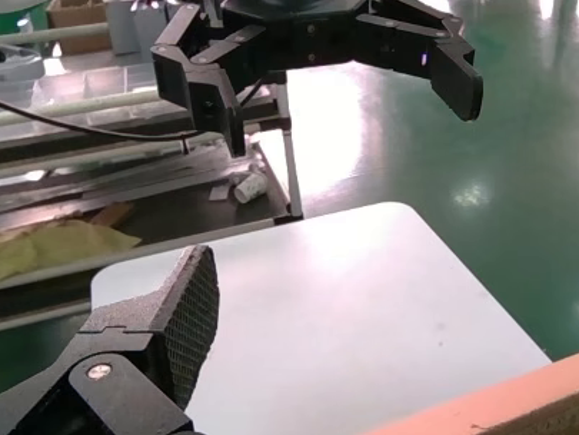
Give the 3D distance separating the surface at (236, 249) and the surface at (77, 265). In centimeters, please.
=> About 75.0 centimeters.
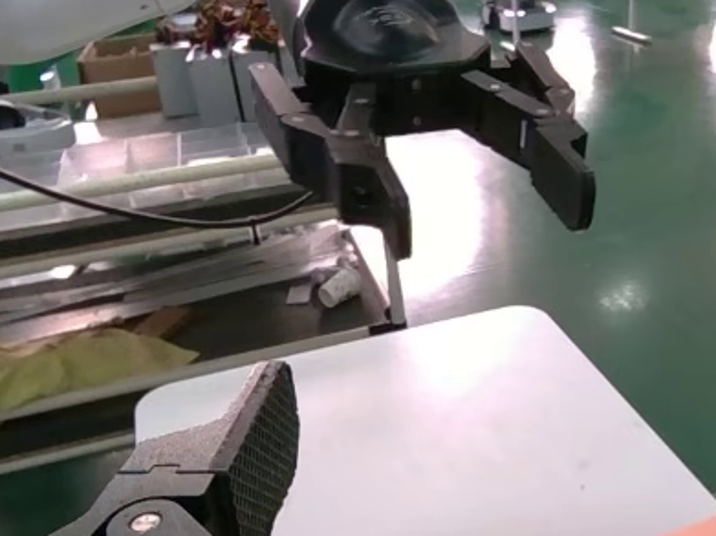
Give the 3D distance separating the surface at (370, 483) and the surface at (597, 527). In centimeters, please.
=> About 25.3 centimeters.
